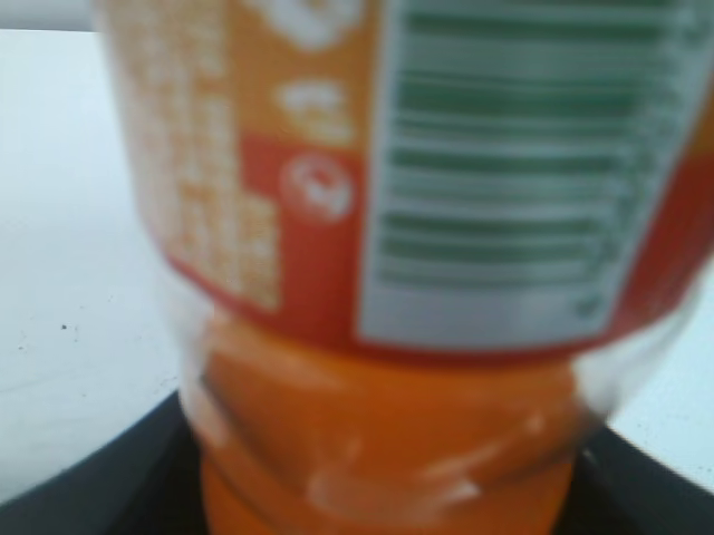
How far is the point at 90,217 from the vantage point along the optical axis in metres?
0.21

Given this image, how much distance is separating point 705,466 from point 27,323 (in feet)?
0.63

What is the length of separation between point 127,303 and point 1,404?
0.146 feet

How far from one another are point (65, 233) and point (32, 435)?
0.09 m

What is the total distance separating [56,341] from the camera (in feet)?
0.53

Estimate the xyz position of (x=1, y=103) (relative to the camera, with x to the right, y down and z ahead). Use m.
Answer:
(-0.168, -0.069, 0.262)

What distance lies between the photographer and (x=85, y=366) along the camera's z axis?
156mm

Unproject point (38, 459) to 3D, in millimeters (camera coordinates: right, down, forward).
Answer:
(-76, 50, 131)

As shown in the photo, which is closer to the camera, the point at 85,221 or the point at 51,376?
the point at 51,376

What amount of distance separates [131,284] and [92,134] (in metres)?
0.11

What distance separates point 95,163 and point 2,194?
1.48 inches

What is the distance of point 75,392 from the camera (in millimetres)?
148

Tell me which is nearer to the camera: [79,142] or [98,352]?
[98,352]

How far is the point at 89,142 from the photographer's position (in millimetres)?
256

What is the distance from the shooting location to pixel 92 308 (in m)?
0.17

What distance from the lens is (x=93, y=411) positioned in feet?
0.47

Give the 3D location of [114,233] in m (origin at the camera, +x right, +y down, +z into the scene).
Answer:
(-0.091, -0.006, 0.206)

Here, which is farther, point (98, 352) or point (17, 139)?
point (17, 139)

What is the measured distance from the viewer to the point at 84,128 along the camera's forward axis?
262 millimetres

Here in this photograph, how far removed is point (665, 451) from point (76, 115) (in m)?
0.28

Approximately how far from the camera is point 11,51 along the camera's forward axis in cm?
27.6
